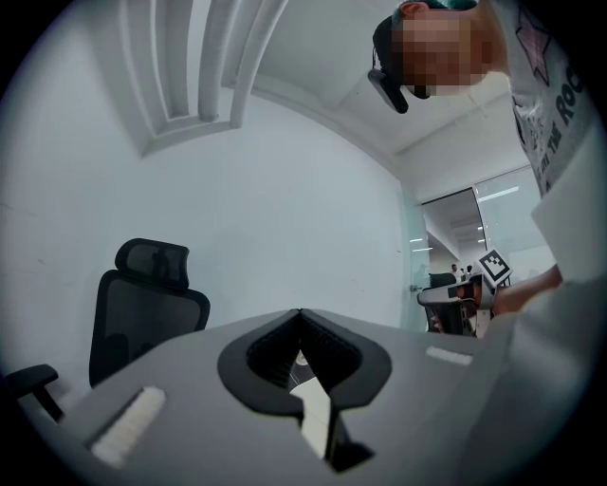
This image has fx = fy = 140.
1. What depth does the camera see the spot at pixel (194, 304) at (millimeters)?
roughly 440 mm
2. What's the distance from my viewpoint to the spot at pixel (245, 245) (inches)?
roughly 29.3 in
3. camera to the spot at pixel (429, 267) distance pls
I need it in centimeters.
roughly 181.2 cm
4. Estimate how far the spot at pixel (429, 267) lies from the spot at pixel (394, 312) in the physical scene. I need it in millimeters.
roughly 1194 mm
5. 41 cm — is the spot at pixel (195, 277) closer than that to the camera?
no
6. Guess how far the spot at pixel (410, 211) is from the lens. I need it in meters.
roughly 1.814 m
